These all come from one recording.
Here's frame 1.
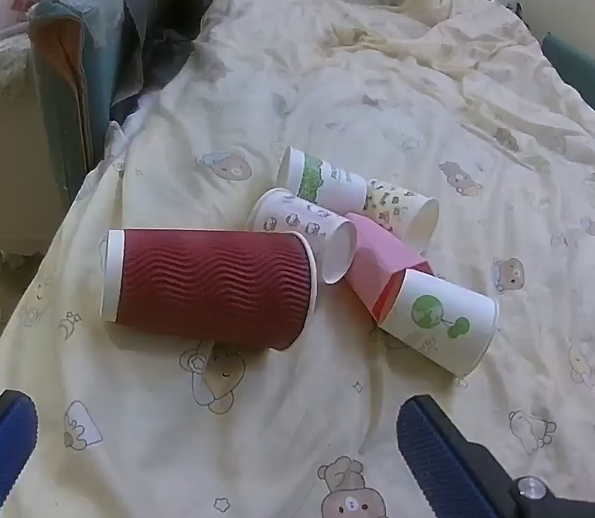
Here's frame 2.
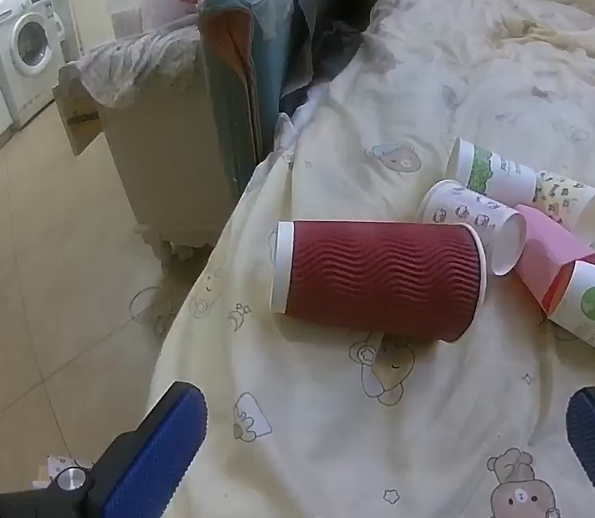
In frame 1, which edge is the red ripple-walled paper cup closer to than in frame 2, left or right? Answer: left
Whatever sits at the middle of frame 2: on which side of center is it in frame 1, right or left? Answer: left
